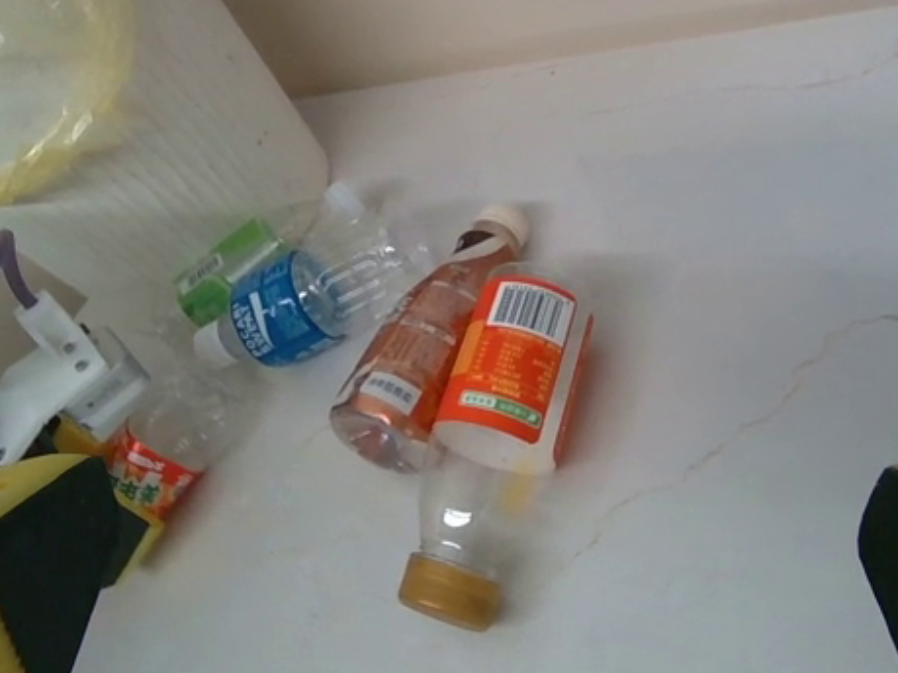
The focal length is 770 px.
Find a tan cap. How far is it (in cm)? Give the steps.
Position in the image: (439, 589)
Endpoints: (404, 578), (497, 609)
Size in the image = sqrt((497 - 404)^2 + (609 - 578)^2) = 98 px
Real size: about 3.9 cm
Distance from the camera = focal length * real size / size in the image = 770 * 3.9 / 98 = 30.6 cm
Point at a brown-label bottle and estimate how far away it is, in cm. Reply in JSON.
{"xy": [384, 413], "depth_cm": 35.4}
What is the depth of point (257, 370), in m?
0.512
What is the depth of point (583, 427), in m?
0.367
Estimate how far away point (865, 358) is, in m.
0.325
